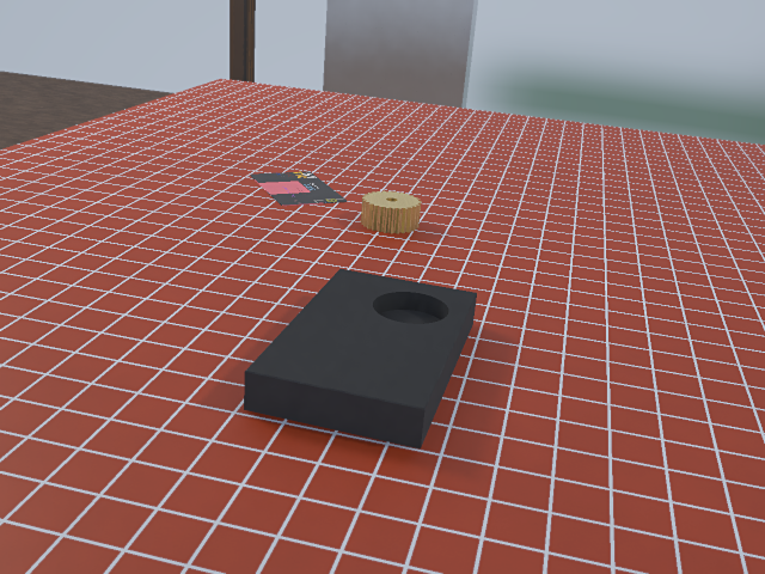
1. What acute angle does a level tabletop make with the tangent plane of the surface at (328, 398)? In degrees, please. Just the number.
90
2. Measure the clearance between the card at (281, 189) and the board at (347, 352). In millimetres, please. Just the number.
172
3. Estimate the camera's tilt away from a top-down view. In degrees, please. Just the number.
67
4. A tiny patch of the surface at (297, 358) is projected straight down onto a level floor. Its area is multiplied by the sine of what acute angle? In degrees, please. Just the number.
90
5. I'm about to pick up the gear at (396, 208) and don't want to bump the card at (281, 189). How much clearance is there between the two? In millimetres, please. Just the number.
35
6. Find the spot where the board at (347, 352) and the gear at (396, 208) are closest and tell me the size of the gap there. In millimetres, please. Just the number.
123
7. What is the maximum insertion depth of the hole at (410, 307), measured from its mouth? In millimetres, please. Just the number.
10
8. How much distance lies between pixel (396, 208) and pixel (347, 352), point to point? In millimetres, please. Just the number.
223
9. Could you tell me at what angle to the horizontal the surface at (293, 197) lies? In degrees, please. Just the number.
0
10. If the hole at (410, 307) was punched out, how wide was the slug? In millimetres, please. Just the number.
39
